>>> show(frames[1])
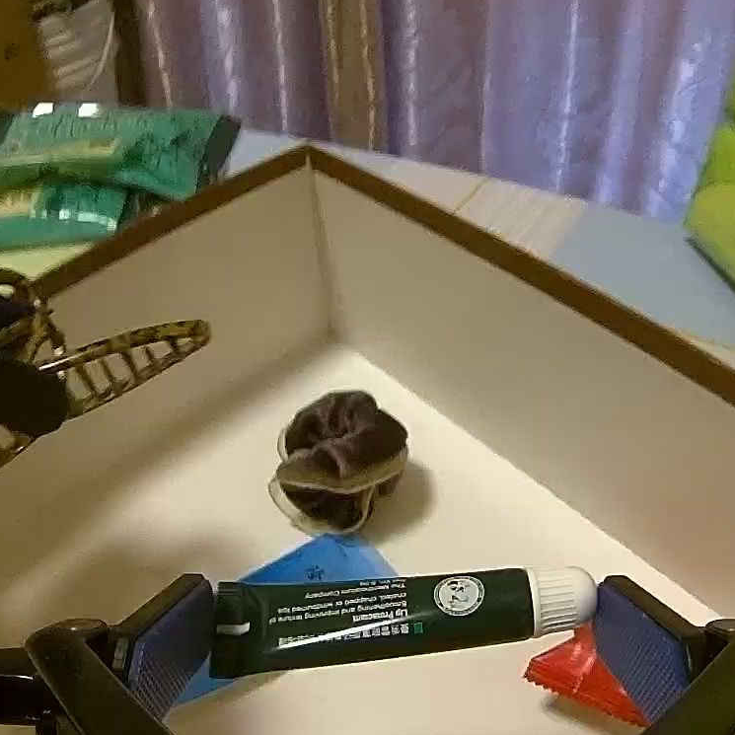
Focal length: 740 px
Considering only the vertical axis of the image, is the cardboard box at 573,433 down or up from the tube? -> Up
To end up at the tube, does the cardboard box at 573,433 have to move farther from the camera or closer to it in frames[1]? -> Closer
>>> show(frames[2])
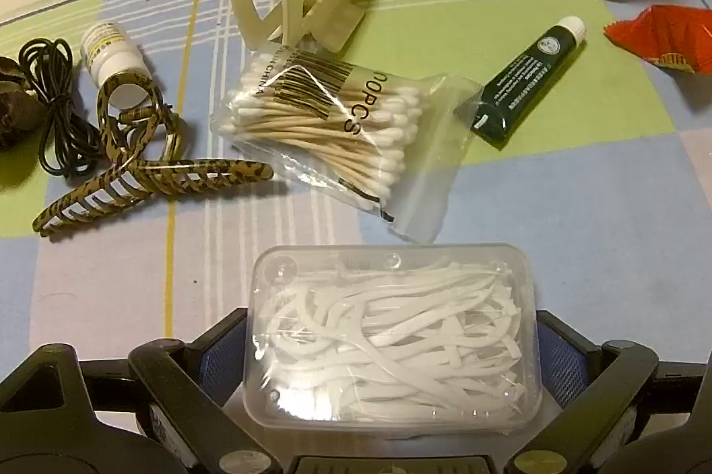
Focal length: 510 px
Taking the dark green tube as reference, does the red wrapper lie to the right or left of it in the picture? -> Right
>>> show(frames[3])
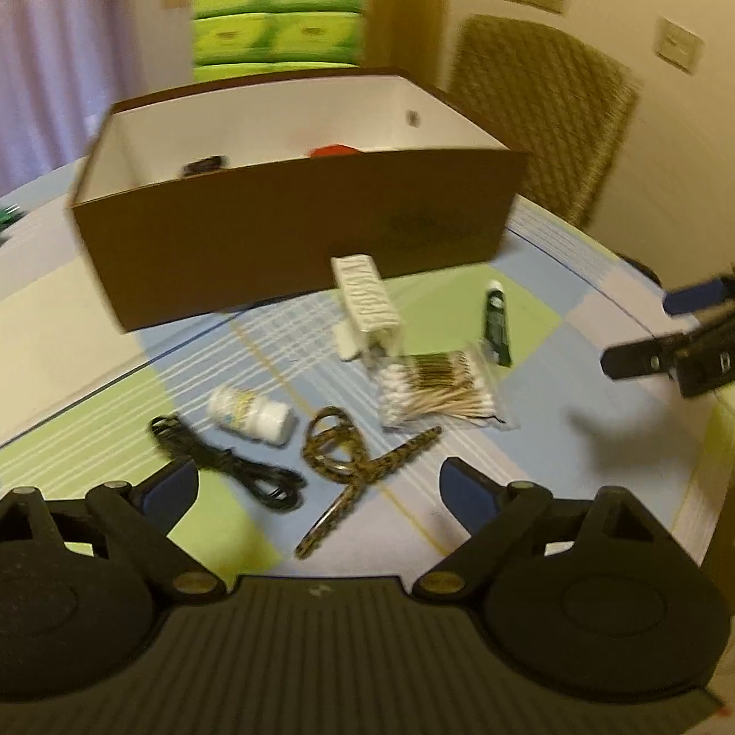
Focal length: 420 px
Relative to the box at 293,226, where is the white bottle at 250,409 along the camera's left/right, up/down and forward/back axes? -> 0.8 in left, 4.6 in down, 1.4 in back
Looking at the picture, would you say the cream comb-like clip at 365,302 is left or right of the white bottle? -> Right
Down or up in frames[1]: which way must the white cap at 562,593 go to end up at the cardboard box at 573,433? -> Up
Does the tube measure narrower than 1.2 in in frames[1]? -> Yes
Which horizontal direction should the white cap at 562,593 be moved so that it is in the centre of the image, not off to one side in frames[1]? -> Left
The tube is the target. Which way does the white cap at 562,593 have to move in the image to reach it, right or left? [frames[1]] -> Left
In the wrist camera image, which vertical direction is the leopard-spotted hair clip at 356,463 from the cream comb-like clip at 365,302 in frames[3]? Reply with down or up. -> Down
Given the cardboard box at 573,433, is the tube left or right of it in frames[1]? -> Left
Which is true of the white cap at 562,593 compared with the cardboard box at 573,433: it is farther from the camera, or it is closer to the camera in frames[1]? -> Closer
